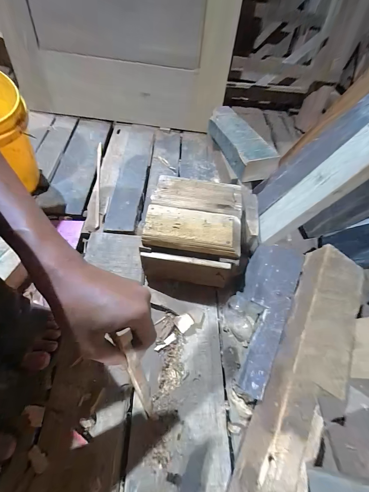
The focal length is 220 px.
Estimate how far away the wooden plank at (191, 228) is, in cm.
50.4
